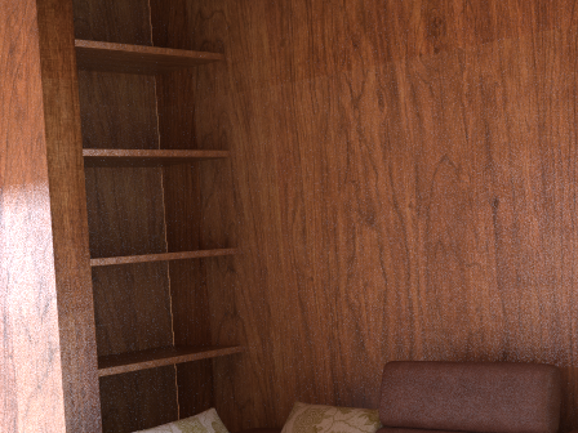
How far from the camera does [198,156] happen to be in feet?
14.2

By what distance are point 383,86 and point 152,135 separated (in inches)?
47.2

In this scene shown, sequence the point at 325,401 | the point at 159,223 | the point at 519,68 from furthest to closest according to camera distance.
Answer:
the point at 159,223 > the point at 325,401 > the point at 519,68

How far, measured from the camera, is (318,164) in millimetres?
4142

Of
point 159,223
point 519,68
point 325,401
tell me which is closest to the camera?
point 519,68

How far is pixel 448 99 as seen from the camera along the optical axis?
147 inches

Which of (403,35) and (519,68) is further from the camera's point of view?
(403,35)

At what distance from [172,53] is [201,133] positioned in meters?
0.41

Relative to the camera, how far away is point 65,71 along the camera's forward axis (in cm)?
392

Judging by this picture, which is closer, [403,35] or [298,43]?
[403,35]

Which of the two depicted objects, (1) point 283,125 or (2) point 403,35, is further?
(1) point 283,125

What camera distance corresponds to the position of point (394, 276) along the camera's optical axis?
3.92 metres

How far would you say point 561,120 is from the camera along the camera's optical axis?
3.45 m

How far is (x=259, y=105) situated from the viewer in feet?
14.2

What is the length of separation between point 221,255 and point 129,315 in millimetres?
440

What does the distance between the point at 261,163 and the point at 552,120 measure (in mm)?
1266

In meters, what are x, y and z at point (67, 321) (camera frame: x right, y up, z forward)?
(-0.74, -0.35, 3.86)

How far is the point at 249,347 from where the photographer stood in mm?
4422

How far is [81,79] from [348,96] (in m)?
1.12

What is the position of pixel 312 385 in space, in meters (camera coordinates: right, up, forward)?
(0.09, -0.62, 4.20)

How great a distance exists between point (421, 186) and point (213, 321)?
3.82ft

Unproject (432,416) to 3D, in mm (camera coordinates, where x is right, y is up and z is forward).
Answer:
(444, -619, 3514)

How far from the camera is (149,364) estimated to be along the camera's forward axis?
4093 millimetres
